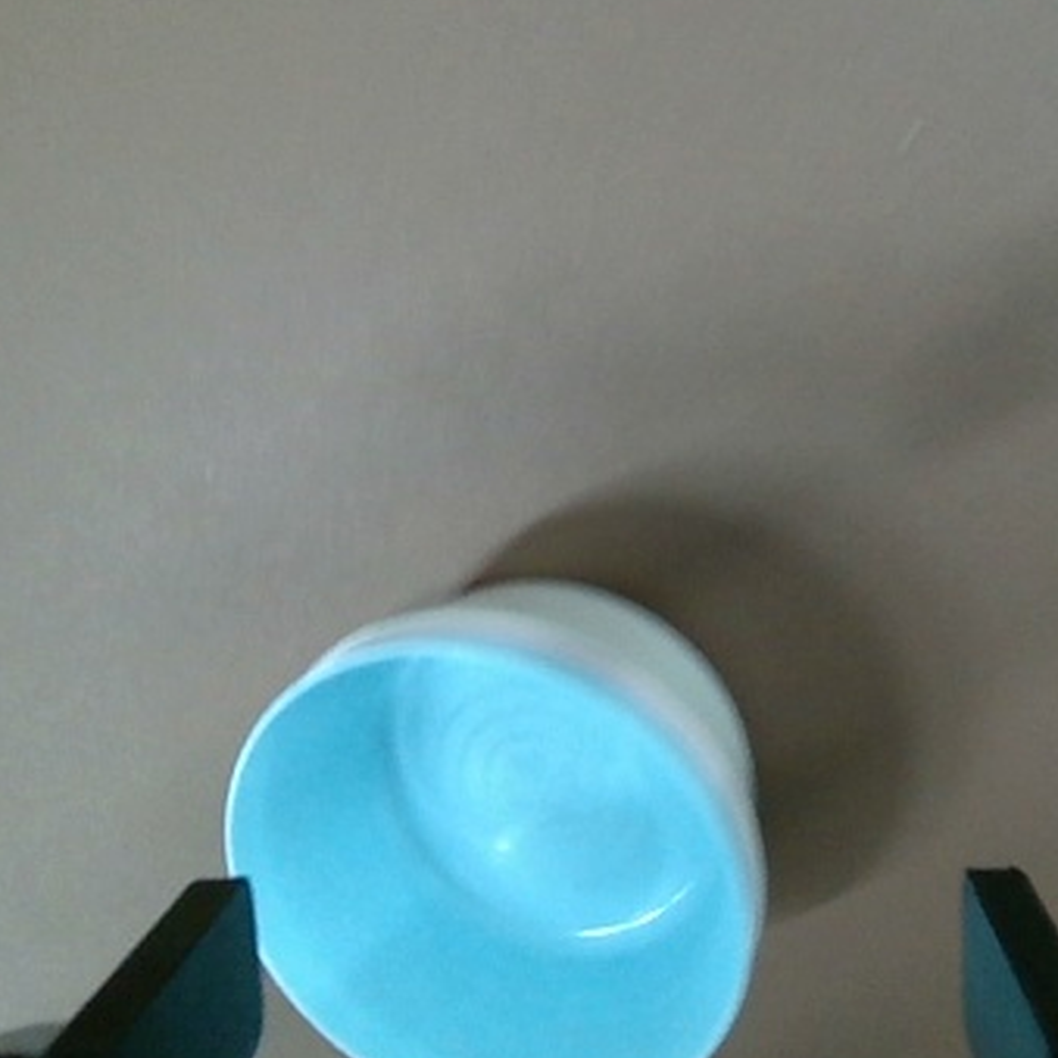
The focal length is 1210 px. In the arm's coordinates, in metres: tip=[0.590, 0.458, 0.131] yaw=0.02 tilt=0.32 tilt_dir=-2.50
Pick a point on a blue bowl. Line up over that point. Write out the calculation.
Blue bowl: at (500, 903)
Going straight down, the gripper lands at: (783, 550)
Offset right in the image ≈ -0.064 m
Offset up in the image ≈ -0.086 m
Image right, in the arm's axes = (cos(yaw), sin(yaw)) = (cos(0.02), sin(0.02)) = (1.000, 0.020)
Image up, in the arm's axes = (-sin(yaw), cos(yaw)) = (-0.020, 1.000)
Move = offset right · image right + offset up · image up = -0.064 · (1.000, 0.020) + (-0.086) · (-0.020, 1.000) = (-0.062, -0.087) m
Goal = tip + move = (0.590, 0.458) + (-0.062, -0.087) = (0.528, 0.371) m
Distance to move = √((-0.062)² + (-0.087)²) = 0.107 m
Already lined up (within 0.02 m)? 0.107 ≥ 0.02, so no
